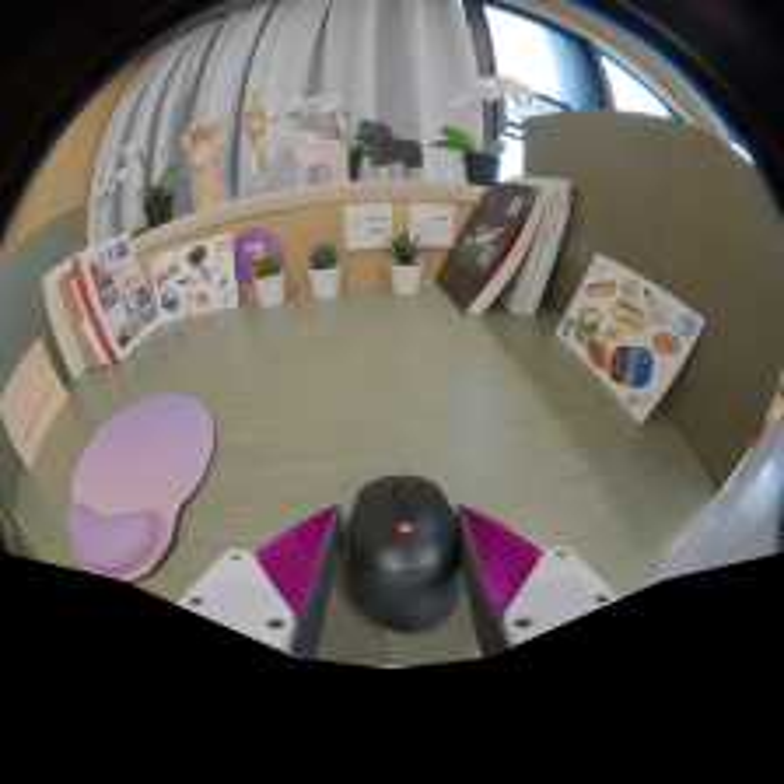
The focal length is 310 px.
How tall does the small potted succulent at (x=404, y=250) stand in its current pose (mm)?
103
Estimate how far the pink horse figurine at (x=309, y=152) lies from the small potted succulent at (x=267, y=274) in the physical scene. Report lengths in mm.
287
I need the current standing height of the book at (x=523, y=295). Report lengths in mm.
231
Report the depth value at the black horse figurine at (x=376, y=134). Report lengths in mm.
457
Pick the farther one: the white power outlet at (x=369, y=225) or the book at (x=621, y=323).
white power outlet
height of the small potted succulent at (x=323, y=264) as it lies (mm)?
89
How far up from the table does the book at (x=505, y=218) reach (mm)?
201
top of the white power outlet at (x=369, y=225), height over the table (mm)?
160
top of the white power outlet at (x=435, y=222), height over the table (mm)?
160
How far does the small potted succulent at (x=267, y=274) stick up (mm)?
88
